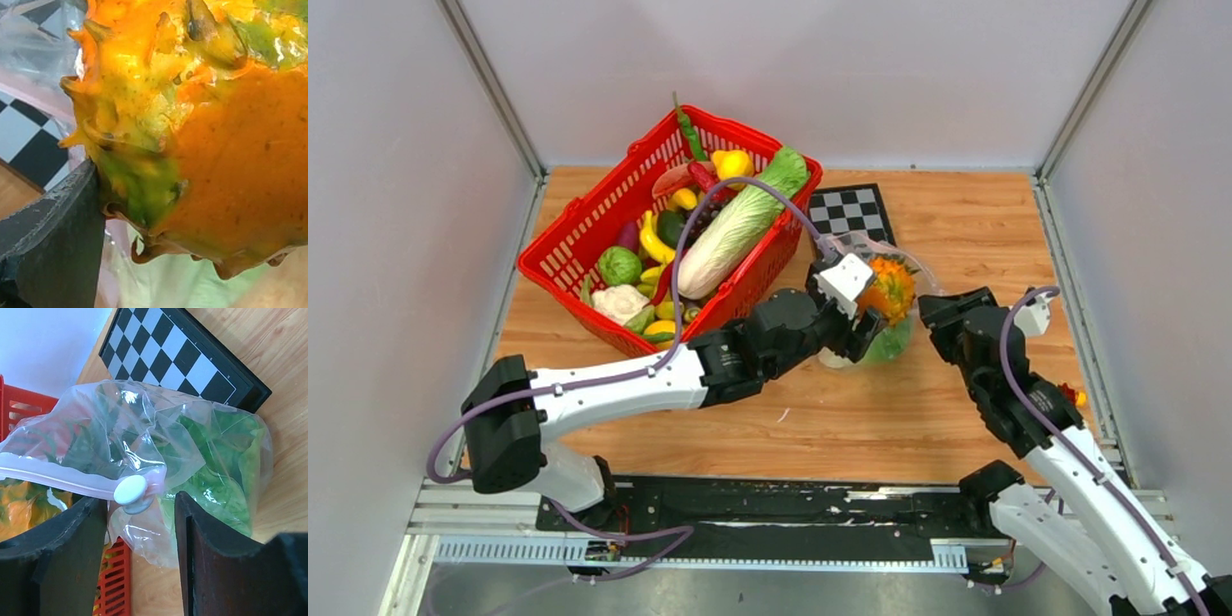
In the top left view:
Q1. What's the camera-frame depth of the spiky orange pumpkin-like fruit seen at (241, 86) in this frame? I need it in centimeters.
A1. Roughly 10.5 centimeters from the viewpoint.

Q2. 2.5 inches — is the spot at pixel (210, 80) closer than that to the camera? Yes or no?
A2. no

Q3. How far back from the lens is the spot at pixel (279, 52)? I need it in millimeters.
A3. Its depth is about 106 millimeters.

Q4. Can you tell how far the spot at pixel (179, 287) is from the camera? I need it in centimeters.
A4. Maybe 38.2 centimeters.

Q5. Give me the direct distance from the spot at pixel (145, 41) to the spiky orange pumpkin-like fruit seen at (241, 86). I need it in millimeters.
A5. That's roughly 25 millimeters.

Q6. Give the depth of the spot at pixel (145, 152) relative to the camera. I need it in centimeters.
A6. It's about 11.3 centimeters away.

